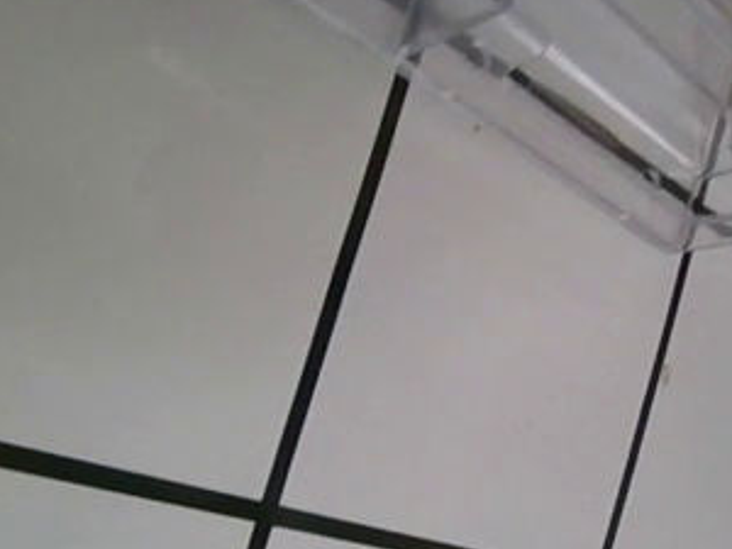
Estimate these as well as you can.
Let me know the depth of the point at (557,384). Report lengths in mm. Estimated at 219mm.
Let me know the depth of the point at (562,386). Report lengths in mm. Estimated at 220mm.
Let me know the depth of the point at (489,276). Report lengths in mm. Estimated at 205mm.
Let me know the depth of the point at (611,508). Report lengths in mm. Estimated at 232mm.
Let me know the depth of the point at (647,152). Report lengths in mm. Estimated at 233mm.
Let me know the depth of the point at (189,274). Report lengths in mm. Estimated at 165mm.
